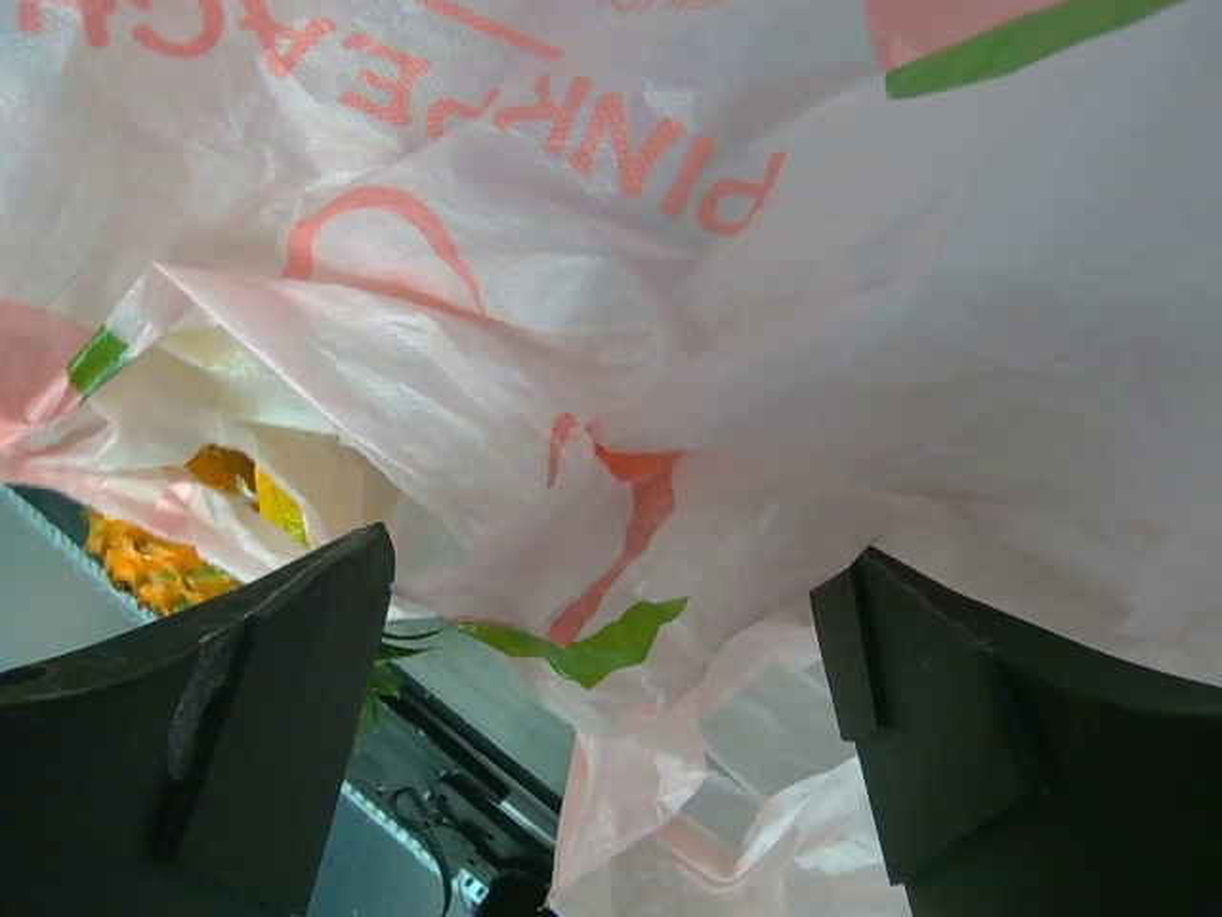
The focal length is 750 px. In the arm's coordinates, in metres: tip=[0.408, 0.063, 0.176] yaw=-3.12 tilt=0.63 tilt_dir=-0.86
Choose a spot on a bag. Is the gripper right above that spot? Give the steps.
Bag: pixel (655, 304)
Where the gripper would land: (599, 547)
Error right in the image ≈ 0.003 m
Error up in the image ≈ 0.045 m
Image right, in the arm's axes = (cos(yaw), sin(yaw)) = (cos(-3.12), sin(-3.12)) = (-1.000, -0.022)
Image up, in the arm's axes = (-sin(yaw), cos(yaw)) = (0.022, -1.000)
Move = error right × image right + error up × image up = 0.003 × (-1.000, -0.022) + 0.045 × (0.022, -1.000) = (-0.002, -0.045) m
Target = tip + move = (0.408, 0.063) + (-0.002, -0.045) = (0.406, 0.018) m
Distance to move = √((-0.002)² + (-0.045)²) = 0.045 m
Lined up (within 0.02 m)? 0.045 ≥ 0.02, so no
